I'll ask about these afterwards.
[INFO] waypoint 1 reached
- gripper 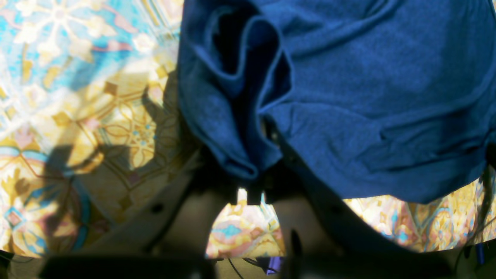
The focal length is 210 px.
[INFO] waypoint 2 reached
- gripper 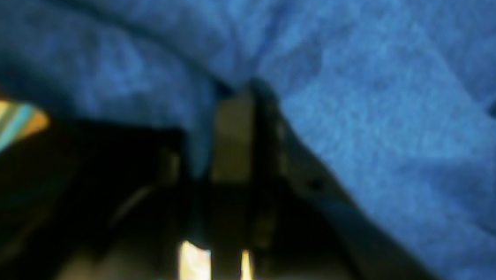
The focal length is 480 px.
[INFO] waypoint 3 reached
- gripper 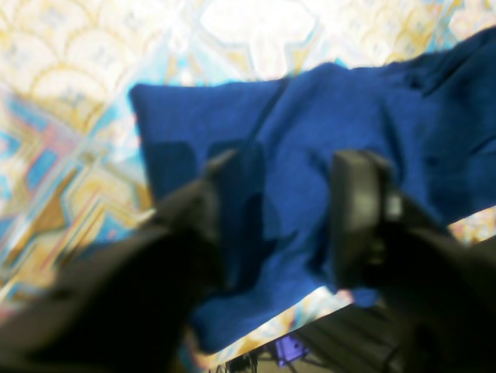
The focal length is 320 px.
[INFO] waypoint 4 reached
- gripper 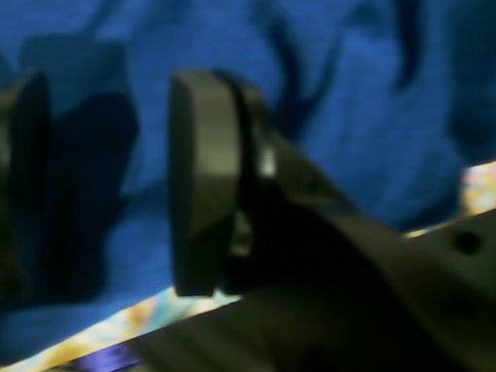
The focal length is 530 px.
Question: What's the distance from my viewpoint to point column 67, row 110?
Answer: 14.5cm.

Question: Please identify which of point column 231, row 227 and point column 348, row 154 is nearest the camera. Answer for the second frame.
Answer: Point column 231, row 227.

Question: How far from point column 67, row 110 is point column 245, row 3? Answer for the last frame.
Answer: 6.8cm.

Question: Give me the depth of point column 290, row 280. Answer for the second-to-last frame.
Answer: 21.8cm.

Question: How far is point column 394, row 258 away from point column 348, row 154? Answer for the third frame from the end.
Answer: 9.1cm.

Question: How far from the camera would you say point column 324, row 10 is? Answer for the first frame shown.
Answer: 18.8cm.

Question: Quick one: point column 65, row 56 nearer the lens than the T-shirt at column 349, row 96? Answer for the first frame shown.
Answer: Yes.

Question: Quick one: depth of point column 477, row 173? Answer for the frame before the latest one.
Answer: 28.7cm.

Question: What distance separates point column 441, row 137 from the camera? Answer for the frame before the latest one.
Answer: 25.8cm.

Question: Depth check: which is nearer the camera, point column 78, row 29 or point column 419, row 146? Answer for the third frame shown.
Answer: Point column 78, row 29.

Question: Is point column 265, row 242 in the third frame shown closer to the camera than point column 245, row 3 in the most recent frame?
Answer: No.

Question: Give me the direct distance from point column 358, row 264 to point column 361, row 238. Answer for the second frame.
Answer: 0.7cm.

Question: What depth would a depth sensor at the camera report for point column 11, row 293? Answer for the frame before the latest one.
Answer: 18.6cm.

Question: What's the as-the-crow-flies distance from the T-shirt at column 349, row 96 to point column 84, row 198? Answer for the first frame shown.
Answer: 23.6cm.

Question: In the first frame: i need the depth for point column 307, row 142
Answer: 19.7cm.

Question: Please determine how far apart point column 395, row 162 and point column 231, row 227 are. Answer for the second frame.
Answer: 10.4cm.

